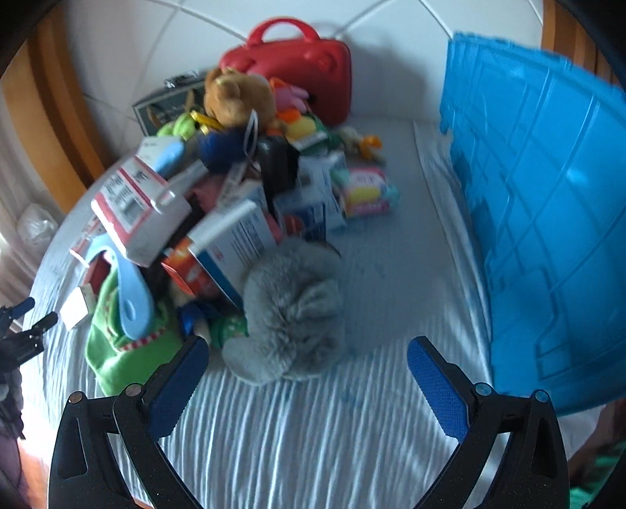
Depth reading at the grey fluffy plush at pixel (294,313)? Measure in cm. Return JSON.
=> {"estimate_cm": 18.8}
I'm trying to figure out if the red case at pixel (297,67) or the brown teddy at pixel (239,98) is closer to the camera. Which? Return JSON.
=> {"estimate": "brown teddy"}
I'd like to know how much farther pixel (447,124) is than pixel (171,160) from where the camera is. Measure in cm. Return JSON.
=> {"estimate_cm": 7.5}
depth of pixel (275,390)
Measure in cm. Return JSON.
=> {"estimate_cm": 21.1}
How far away from the viewer does pixel (481,163) sit? Measure in cm. Return JSON.
=> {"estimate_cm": 21.5}
Give me the depth of pixel (459,287). Measure in cm. Return JSON.
=> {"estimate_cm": 25.8}
What is the distance between the red case at pixel (297,67) and the brown teddy at pixel (239,98), measured point to point? Measure in cm. Return JSON.
=> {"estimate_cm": 19.0}
